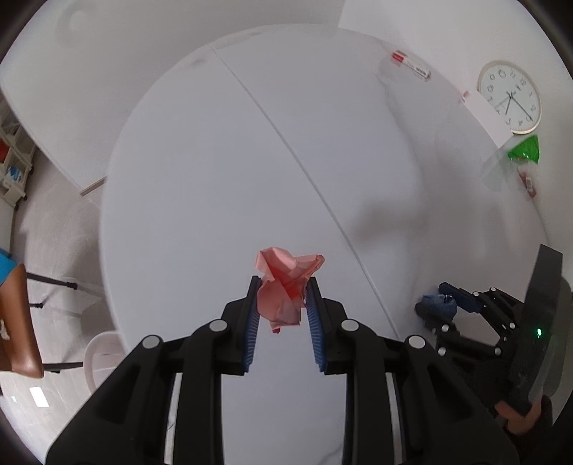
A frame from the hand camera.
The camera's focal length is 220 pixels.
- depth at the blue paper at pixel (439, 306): 17.5 cm
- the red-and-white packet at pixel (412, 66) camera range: 44.7 cm
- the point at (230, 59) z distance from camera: 32.4 cm
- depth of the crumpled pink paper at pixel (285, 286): 11.9 cm
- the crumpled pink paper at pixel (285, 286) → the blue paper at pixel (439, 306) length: 17.4 cm
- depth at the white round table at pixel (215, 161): 22.8 cm
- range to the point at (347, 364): 6.6 cm
